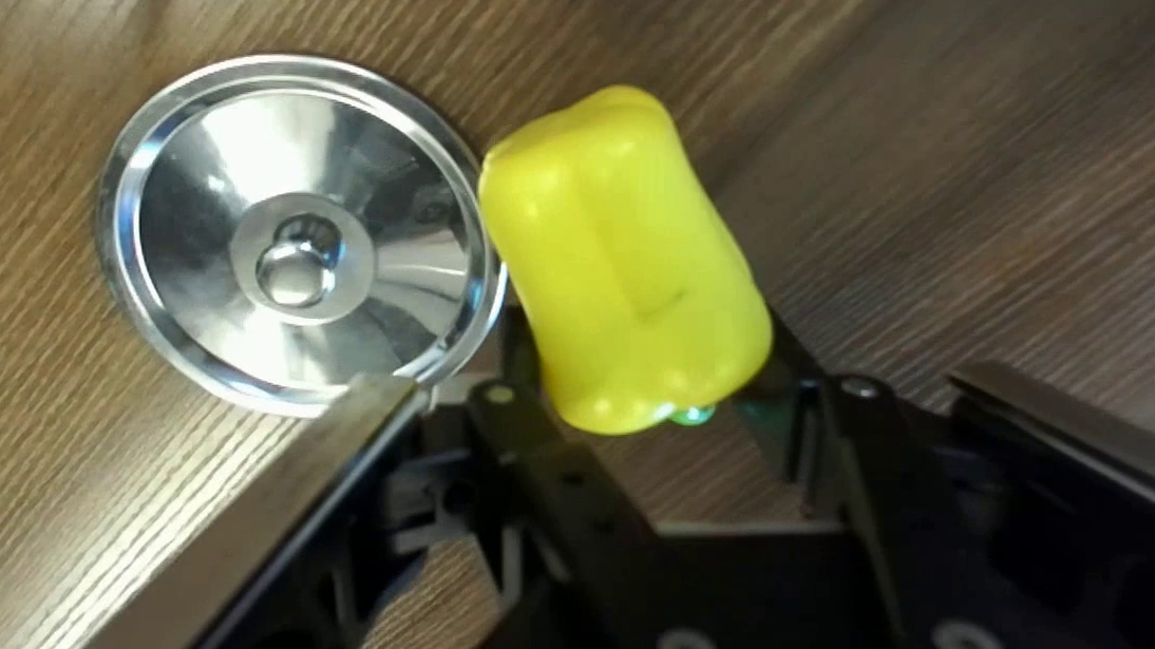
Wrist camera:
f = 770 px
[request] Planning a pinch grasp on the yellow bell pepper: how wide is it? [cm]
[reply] ~4.3 cm.
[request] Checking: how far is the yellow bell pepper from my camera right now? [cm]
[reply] ~14.6 cm.
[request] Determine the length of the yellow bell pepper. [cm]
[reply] ~6.7 cm.
